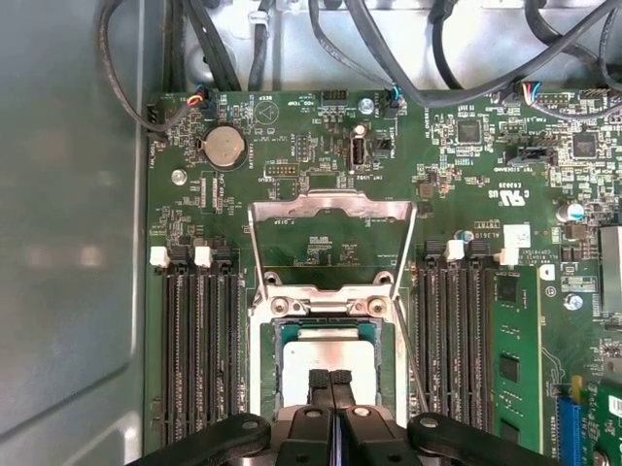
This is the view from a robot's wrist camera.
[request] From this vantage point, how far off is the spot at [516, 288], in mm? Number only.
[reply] 165
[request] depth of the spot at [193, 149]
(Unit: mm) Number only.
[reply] 195
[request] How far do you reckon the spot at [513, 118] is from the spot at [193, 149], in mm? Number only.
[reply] 163
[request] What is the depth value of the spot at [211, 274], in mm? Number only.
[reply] 187
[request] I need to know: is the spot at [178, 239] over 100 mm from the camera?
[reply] Yes
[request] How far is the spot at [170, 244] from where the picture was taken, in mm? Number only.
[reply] 192
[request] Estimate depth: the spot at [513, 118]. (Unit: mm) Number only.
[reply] 194
